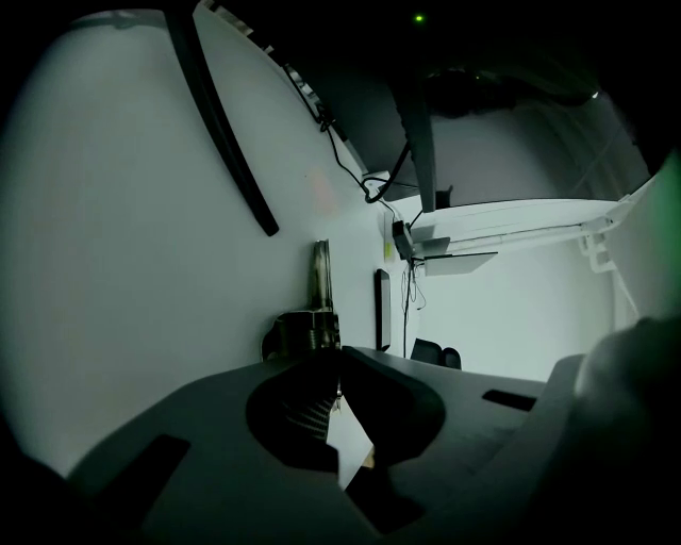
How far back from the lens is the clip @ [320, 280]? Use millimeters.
Roughly 142mm.

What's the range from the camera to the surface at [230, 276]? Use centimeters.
Estimated at 7.8cm.

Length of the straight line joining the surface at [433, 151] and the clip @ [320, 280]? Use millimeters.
Approximately 141mm.

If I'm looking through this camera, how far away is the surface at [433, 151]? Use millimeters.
96mm from the camera.

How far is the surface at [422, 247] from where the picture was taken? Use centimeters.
I'd estimate 83.3cm.

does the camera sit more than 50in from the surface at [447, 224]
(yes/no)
no

